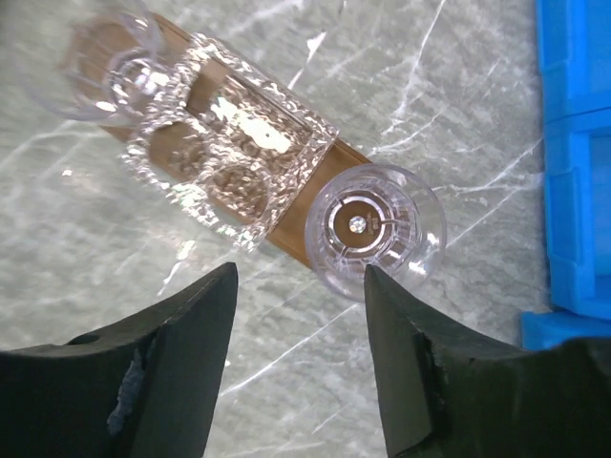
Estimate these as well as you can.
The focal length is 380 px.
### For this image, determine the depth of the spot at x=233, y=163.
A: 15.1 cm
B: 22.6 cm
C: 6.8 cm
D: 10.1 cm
B

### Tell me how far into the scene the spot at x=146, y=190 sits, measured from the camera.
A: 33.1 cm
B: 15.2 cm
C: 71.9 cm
A

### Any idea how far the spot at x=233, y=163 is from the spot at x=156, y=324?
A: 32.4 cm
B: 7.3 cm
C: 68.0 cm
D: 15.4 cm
D

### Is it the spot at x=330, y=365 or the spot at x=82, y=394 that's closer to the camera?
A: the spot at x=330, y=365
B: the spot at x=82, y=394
B

